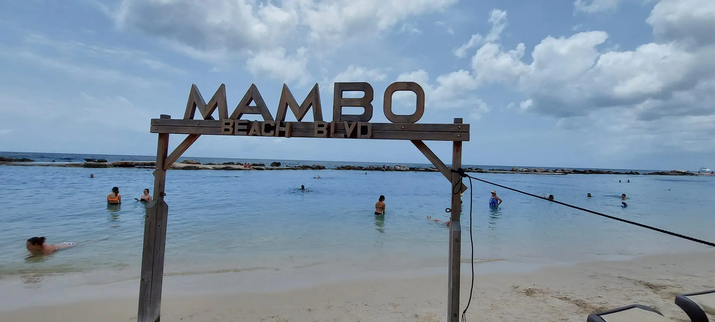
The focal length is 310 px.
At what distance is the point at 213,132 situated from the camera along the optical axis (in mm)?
4066

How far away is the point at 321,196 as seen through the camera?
22.7m

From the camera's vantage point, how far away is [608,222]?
14.8 meters

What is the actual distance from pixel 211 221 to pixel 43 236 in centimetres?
487

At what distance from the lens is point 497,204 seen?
1834 cm

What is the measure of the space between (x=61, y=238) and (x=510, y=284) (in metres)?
12.3

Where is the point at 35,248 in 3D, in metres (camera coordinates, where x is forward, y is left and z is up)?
(7.81, 8.04, -2.17)

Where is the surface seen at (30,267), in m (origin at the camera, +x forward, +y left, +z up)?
(6.95, 7.27, -2.37)

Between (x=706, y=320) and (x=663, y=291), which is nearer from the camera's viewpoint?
(x=706, y=320)

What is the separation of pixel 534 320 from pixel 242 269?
6.08 meters

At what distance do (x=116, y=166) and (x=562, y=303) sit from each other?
176 feet

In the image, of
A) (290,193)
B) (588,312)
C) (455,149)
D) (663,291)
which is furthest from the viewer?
(290,193)

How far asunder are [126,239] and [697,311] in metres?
12.6

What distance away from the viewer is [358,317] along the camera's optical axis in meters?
5.23

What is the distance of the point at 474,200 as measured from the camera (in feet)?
74.7

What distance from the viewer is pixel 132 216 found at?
42.3 ft

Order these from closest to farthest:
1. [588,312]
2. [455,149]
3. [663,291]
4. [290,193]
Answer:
[455,149] < [588,312] < [663,291] < [290,193]

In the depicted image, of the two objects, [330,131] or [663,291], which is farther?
[663,291]

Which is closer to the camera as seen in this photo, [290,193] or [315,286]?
[315,286]

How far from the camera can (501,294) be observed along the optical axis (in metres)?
6.29

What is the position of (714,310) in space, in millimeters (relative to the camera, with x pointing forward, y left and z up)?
(4129, -4713, -1969)

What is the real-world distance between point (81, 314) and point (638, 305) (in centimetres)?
837

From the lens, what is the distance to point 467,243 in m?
10.6
